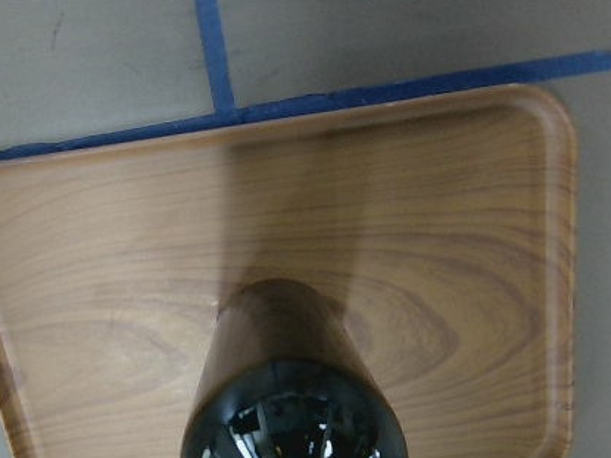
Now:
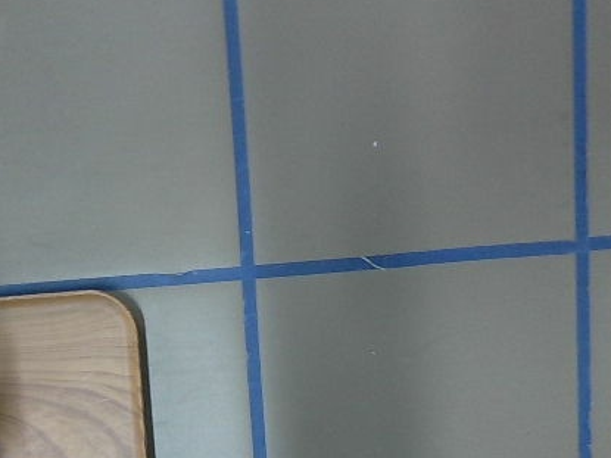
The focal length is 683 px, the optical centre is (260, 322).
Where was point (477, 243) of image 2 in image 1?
out of view
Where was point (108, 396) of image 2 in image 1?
[512, 243]
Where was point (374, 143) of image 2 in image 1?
out of view
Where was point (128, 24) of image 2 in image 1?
out of view
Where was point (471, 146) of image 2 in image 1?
out of view
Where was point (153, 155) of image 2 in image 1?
out of view
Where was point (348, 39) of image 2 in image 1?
out of view
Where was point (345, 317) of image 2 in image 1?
out of view
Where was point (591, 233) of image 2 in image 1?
out of view
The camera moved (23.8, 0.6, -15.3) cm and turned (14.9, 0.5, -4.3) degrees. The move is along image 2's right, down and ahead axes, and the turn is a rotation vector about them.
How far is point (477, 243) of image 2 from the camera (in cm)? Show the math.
In image 1: out of view, so can't triangulate
Depth by eye ≈ 49.8 cm
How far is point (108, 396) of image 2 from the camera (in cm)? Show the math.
In image 1: (512, 243)
Lens distortion: small
Without the rotation = (512, 243) rotated by (-14.9, -0.5, 4.3) degrees = (506, 441)
Shift in x = 506 - 108 = 398 px
Pixels from centre = 506 - 260 = 246 px
Depth = (focal length * move right - pixels from centre * move ahead) / shift = (683 * 23.8 - 246 * (-15.3)) / 398 = (16255.4 - (-3763.8)) / 398 = 20019.2 / 398 = 50.3 cm
